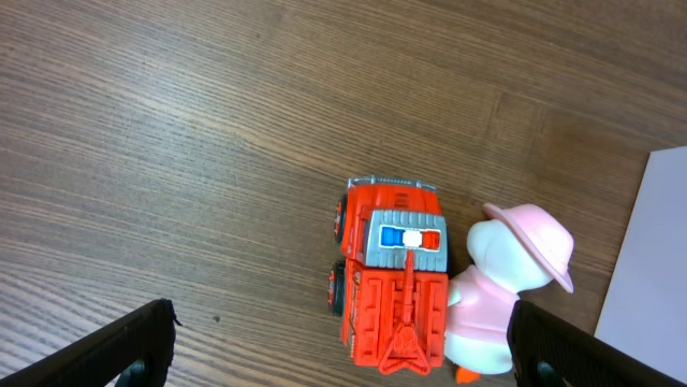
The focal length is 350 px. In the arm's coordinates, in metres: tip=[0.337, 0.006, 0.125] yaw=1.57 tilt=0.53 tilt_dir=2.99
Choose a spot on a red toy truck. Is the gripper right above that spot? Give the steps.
Red toy truck: at (390, 278)
Spot straight below the gripper: (325, 258)
Offset right in the image: about 0.029 m
Offset up in the image: about -0.002 m
Image right, in the arm's axes = (cos(yaw), sin(yaw)) = (cos(1.57), sin(1.57)) = (0.001, 1.000)
Image up, in the arm's axes = (-sin(yaw), cos(yaw)) = (-1.000, 0.001)
Move = offset right * image right + offset up * image up = 0.029 * (0.001, 1.000) + (-0.002) * (-1.000, 0.001) = (0.002, 0.029) m
Target = tip + move = (0.337, 0.006) + (0.002, 0.029) = (0.339, 0.035) m
Length of the move = sqrt(0.002^2 + 0.029^2) = 0.029 m
Lined up (within 0.02 m)? 0.029 >= 0.02, so no
